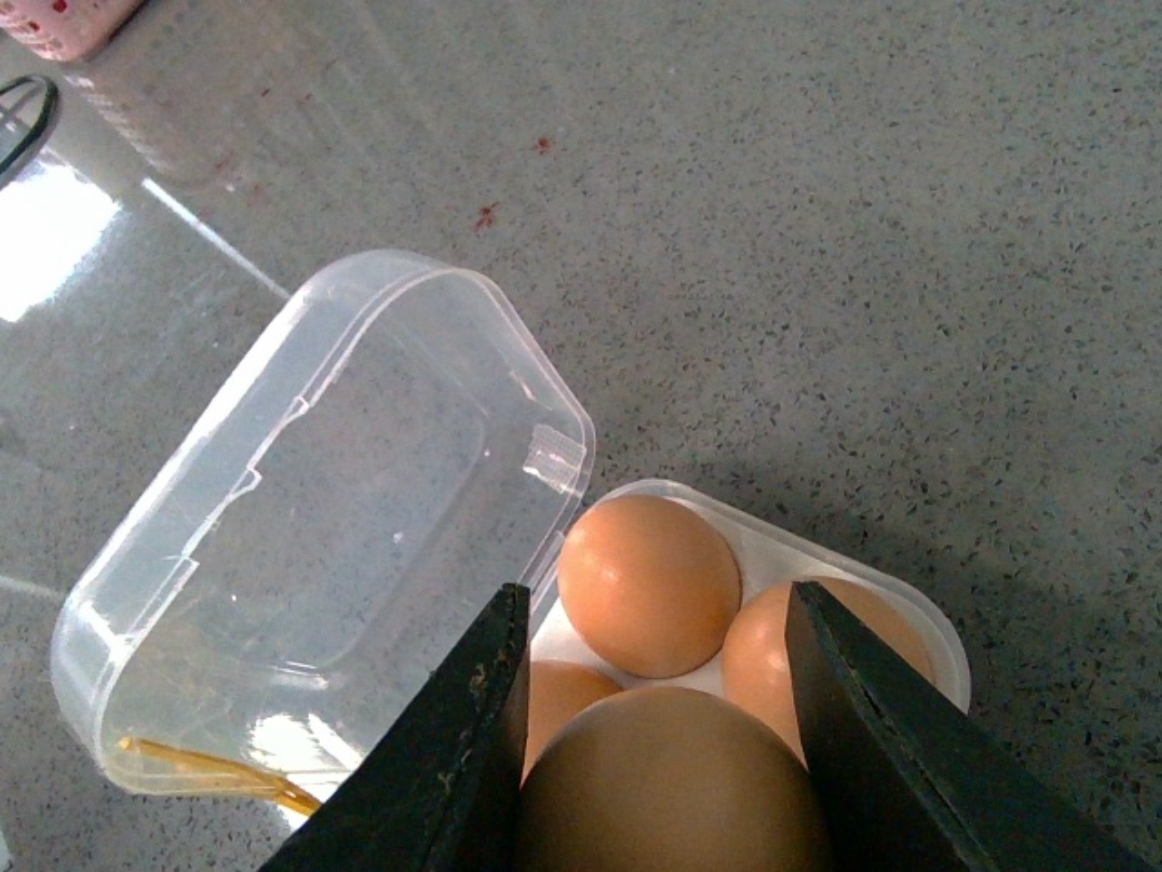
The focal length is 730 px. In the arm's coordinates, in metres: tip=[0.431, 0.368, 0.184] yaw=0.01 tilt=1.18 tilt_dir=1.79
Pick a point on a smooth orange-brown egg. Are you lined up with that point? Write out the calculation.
Smooth orange-brown egg: at (672, 783)
Going straight down, the gripper lands at: (735, 694)
Offset right in the picture ≈ 0.007 m (as if seen from straight overhead; perspective puts the point's pixel left of the landing spot)
Offset up in the picture ≈ -0.024 m
Picture right, in the arm's axes = (cos(yaw), sin(yaw)) = (cos(0.01), sin(0.01)) = (1.000, 0.010)
Picture up, in the arm's axes = (-sin(yaw), cos(yaw)) = (-0.010, 1.000)
Move = offset right × picture right + offset up × picture up = 0.007 × (1.000, 0.010) + (-0.024) × (-0.010, 1.000) = (0.007, -0.024) m
New position = tip + move = (0.431, 0.368) + (0.007, -0.024) = (0.438, 0.344) m
Length of the move = √(0.007² + (-0.024)²) = 0.025 m
Lined up (within 0.02 m)? 0.025 ≥ 0.02, so no
